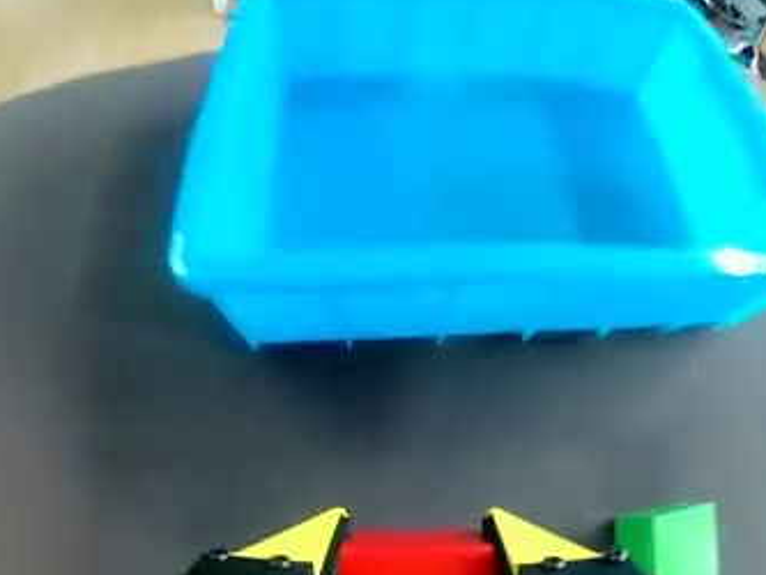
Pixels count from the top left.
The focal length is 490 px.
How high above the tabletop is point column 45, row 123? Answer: Measured up from the tabletop, point column 45, row 123 is at 0in.
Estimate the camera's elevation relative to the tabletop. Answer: The camera is 7in above the tabletop.
